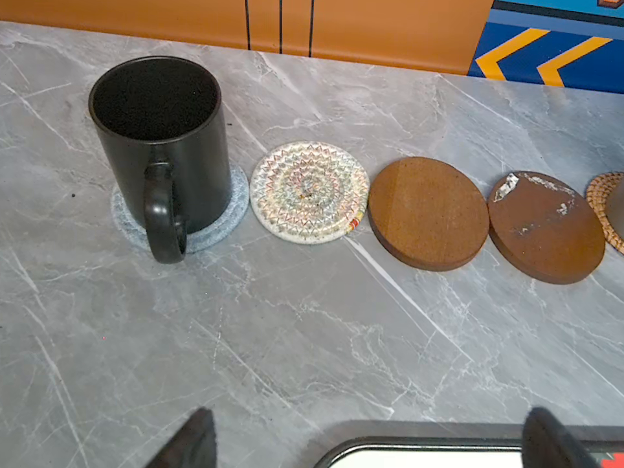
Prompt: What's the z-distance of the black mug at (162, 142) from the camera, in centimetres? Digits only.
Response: 26.6

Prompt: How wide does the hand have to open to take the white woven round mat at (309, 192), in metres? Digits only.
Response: 0.100

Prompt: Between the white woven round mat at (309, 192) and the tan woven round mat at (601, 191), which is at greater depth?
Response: tan woven round mat

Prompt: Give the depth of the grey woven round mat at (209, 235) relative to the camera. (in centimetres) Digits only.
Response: 34.0

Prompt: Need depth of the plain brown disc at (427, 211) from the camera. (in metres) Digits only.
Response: 0.381

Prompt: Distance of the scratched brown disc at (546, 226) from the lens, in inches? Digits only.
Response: 15.4

